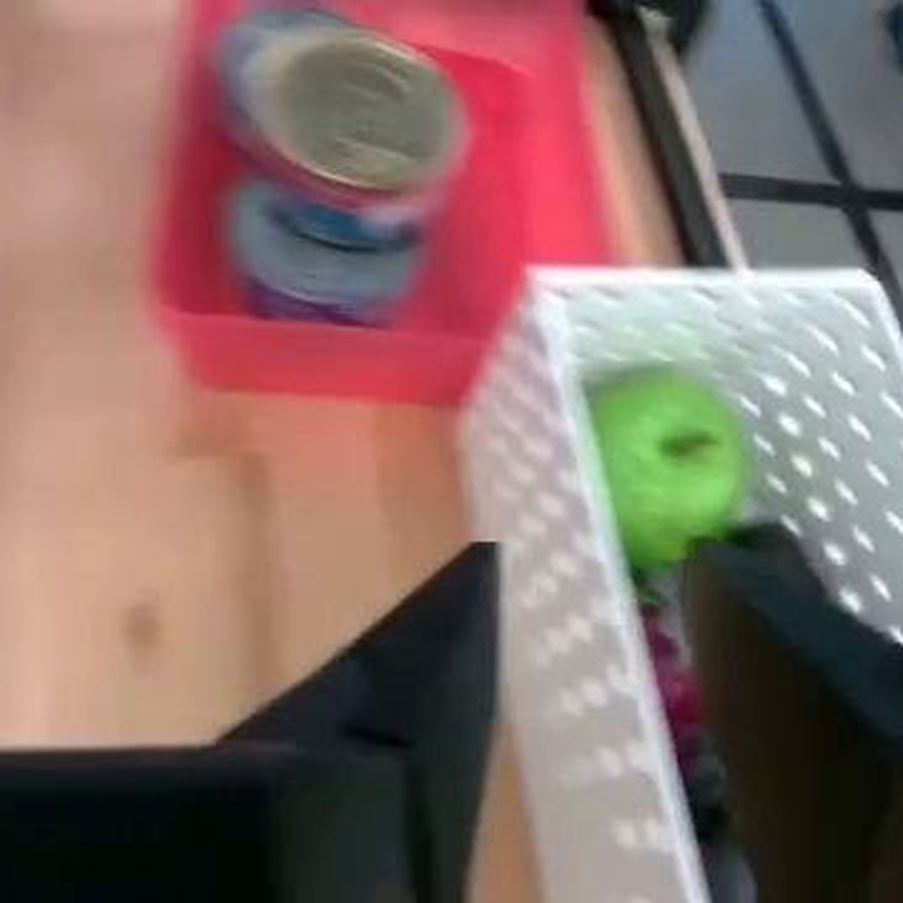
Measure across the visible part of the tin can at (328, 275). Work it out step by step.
Physical span ≈ 7.7 cm
Endpoints: (227, 233), (398, 305)
Span in the image = sqrt((398 - 227)^2 + (305 - 233)^2) = 186 px
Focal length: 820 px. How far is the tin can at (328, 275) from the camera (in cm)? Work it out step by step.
Distance = focal length * physical span / span in the image = 820 * 7.7 / 186 = 33.9 cm
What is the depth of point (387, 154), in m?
0.326
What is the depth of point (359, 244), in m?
0.350
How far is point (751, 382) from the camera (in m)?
0.366
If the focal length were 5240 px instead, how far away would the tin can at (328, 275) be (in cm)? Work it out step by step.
Distance = focal length * physical span / span in the image = 5240 * 7.7 / 186 = 216.9 cm
